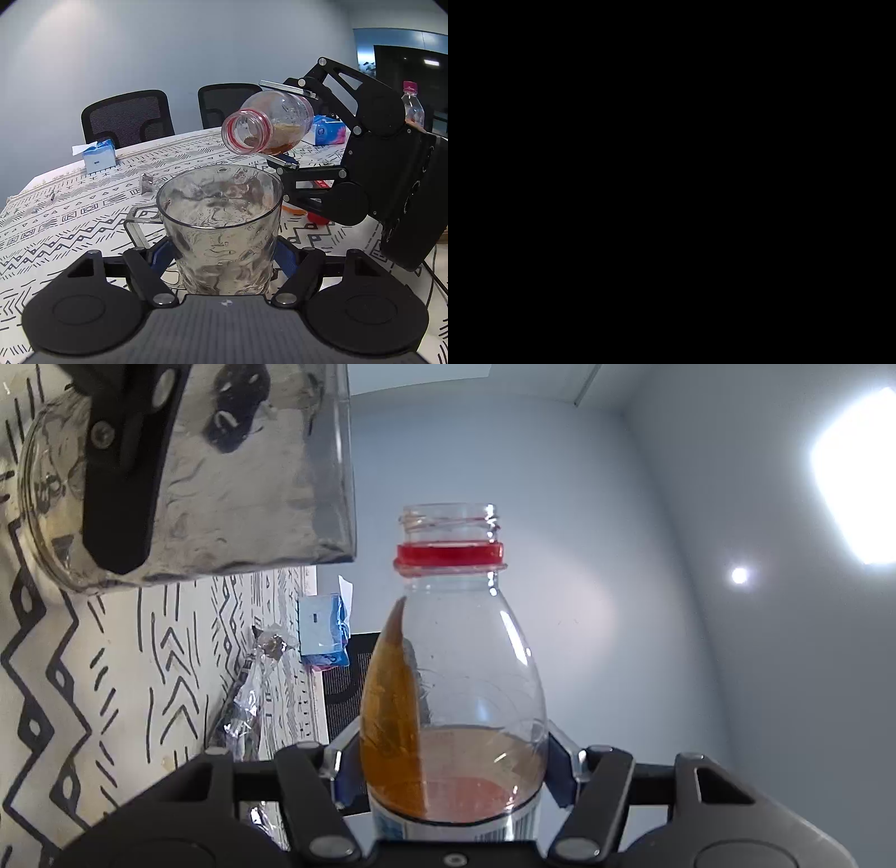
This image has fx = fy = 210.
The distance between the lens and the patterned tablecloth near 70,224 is 11.6 inches.
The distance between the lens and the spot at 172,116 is 64.2 inches.
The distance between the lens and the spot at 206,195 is 6.0 inches.
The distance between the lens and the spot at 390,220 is 5.2 inches.
